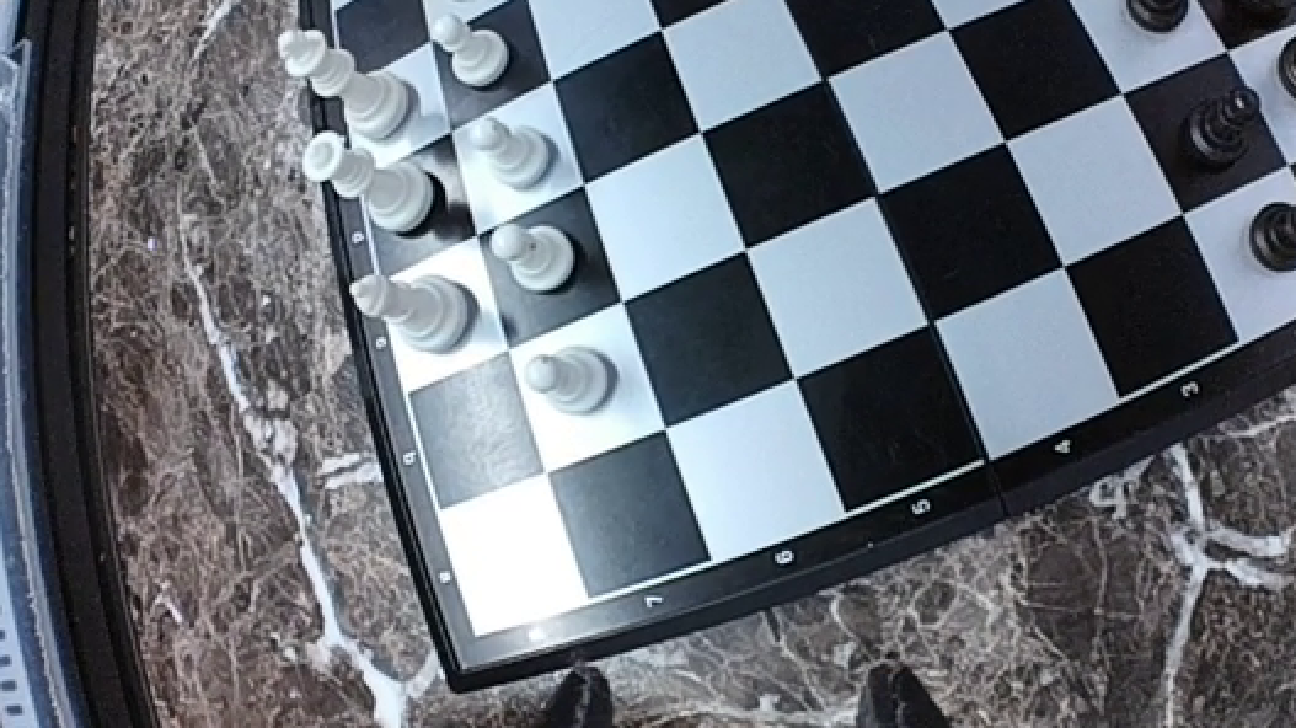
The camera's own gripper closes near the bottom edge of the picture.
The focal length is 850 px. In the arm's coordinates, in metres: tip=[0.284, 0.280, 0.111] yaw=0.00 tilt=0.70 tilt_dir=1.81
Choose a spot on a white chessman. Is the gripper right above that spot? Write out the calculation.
White chessman: at (431, 311)
Where the gripper would land: (815, 601)
Offset right in the picture ≈ -0.091 m
Offset up in the picture ≈ 0.066 m
Picture right, in the arm's axes = (cos(yaw), sin(yaw)) = (cos(0.00), sin(0.00)) = (1.000, 0.000)
Picture up, in the arm's axes = (-sin(yaw), cos(yaw)) = (0.000, 1.000)
Move = offset right * picture right + offset up * picture up = -0.091 * (1.000, 0.000) + 0.066 * (0.000, 1.000) = (-0.091, 0.066) m
Target = tip + move = (0.284, 0.280) + (-0.091, 0.066) = (0.193, 0.346) m
Distance to move = sqrt((-0.091)^2 + 0.066^2) = 0.112 m
Lined up (within 0.02 m)? 0.112 >= 0.02, so no
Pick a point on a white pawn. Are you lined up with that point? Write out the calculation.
White pawn: at (480, 55)
Where the gripper would land: (815, 601)
Offset right in the picture ≈ -0.084 m
Offset up in the picture ≈ 0.134 m
Picture right, in the arm's axes = (cos(yaw), sin(yaw)) = (cos(0.00), sin(0.00)) = (1.000, 0.000)
Picture up, in the arm's axes = (-sin(yaw), cos(yaw)) = (0.000, 1.000)
Move = offset right * picture right + offset up * picture up = -0.084 * (1.000, 0.000) + 0.134 * (0.000, 1.000) = (-0.084, 0.134) m
Target = tip + move = (0.284, 0.280) + (-0.084, 0.134) = (0.200, 0.414) m
Distance to move = sqrt((-0.084)^2 + 0.134^2) = 0.158 m
Lined up (within 0.02 m)? 0.158 >= 0.02, so no
